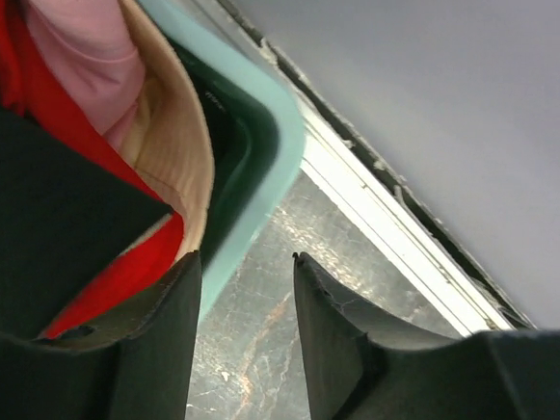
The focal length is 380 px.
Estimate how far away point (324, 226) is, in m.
0.33
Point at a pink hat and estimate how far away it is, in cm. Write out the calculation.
Pixel: (89, 58)
Edge pixels: (55, 76), (134, 45)
Size in pixels = sqrt((134 - 55)**2 + (76 - 45)**2) = 85 px
Actual size ~ 3.3 cm
Depth = focal length * actual size / size in pixels = 380 * 3.3 / 85 = 14.8 cm
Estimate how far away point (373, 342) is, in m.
0.07
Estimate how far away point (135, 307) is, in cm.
9.1
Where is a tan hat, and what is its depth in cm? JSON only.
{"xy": [173, 154], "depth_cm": 18.2}
